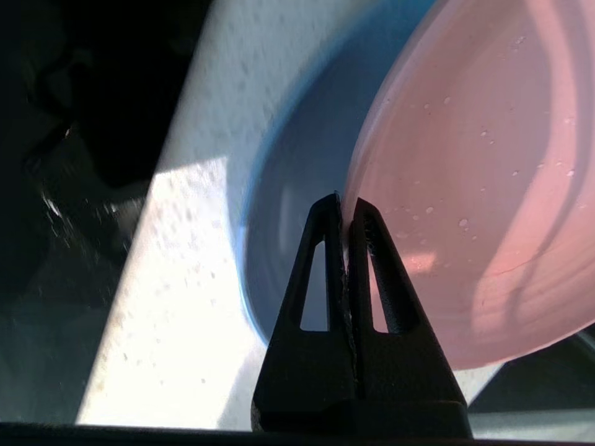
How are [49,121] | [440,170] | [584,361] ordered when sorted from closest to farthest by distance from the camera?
1. [49,121]
2. [440,170]
3. [584,361]

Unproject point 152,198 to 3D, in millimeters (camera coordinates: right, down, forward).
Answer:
(-50, -9, 140)

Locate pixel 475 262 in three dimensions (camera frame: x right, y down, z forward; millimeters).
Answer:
(84, 19, 189)

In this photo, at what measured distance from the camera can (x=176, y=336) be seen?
17.3 centimetres

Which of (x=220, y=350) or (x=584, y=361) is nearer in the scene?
(x=220, y=350)

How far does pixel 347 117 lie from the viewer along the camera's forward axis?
15.2 cm

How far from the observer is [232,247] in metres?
0.162

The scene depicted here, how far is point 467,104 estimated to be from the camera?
0.462ft

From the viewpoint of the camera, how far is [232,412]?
0.689ft

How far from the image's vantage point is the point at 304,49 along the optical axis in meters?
0.133

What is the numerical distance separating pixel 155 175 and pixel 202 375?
102 mm

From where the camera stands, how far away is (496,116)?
0.488ft

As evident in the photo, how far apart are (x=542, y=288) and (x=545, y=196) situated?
0.174 feet

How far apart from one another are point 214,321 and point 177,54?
109mm

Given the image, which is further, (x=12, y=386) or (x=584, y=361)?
(x=584, y=361)

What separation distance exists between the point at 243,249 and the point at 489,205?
10.6cm

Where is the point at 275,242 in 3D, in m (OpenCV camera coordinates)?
(-0.009, 0.008, 0.169)

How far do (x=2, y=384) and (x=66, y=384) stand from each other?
22mm

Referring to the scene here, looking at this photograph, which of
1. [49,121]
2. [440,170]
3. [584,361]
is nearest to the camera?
[49,121]

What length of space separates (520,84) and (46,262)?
0.178m

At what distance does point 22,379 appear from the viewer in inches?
6.21

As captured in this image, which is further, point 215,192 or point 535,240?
point 535,240

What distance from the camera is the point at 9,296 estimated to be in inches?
5.46
